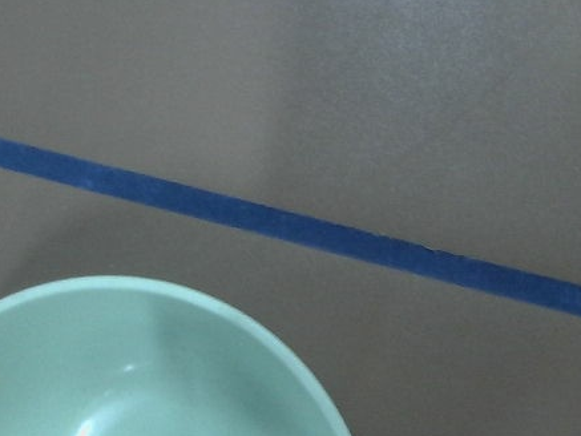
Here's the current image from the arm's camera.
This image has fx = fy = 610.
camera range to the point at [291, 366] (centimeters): 17.2
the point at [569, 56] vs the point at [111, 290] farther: point at [569, 56]
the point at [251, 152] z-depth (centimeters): 20.6
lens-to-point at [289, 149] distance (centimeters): 20.5
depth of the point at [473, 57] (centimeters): 20.4
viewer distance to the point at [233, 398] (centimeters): 18.6
